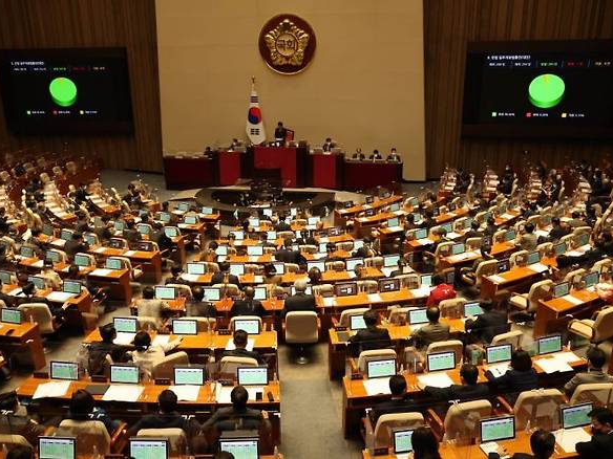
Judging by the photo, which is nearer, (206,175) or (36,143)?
(206,175)

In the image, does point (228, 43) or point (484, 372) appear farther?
point (228, 43)

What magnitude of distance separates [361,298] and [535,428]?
4.10 m

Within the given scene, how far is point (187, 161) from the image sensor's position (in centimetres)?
2176

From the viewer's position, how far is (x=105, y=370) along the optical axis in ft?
23.6

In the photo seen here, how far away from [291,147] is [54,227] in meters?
9.40

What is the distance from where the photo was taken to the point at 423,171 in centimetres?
2243

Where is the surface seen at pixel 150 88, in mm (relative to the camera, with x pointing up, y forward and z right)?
(5843, 23723, -6452)

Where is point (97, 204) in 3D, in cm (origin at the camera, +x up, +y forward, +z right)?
(75, 1746, -638)

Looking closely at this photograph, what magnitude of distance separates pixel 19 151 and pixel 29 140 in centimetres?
191

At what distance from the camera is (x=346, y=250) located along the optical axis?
1271 cm

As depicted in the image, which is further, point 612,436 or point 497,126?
point 497,126

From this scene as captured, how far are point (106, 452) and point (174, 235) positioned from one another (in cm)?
830

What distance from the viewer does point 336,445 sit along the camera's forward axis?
720 centimetres

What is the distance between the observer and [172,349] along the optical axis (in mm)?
7965

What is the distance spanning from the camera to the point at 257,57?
72.8ft

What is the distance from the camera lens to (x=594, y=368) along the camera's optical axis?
21.6ft

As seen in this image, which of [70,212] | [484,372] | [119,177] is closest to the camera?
[484,372]

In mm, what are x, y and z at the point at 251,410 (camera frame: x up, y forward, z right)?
(-1941, 6147, -591)

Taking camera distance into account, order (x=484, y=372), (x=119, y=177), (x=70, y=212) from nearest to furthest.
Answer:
(x=484, y=372), (x=70, y=212), (x=119, y=177)

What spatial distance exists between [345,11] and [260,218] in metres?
9.73

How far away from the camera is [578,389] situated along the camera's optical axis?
613 centimetres

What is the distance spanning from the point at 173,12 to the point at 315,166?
8.17 metres
